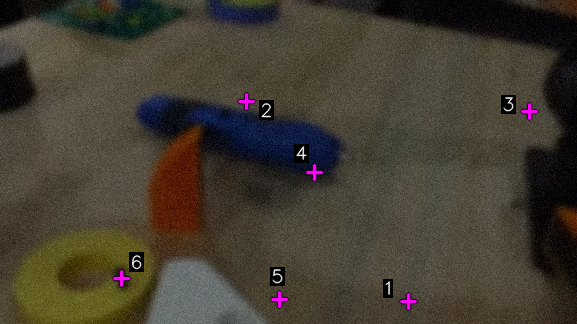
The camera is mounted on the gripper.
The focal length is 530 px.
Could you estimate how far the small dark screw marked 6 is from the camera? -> around 34.8 centimeters
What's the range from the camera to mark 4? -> around 49.7 centimeters
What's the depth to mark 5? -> around 37.1 centimeters
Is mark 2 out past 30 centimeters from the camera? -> yep
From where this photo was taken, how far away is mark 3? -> around 67.4 centimeters
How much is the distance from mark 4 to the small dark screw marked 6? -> around 21.1 centimeters
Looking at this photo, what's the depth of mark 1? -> around 37.8 centimeters
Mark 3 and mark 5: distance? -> around 46.4 centimeters
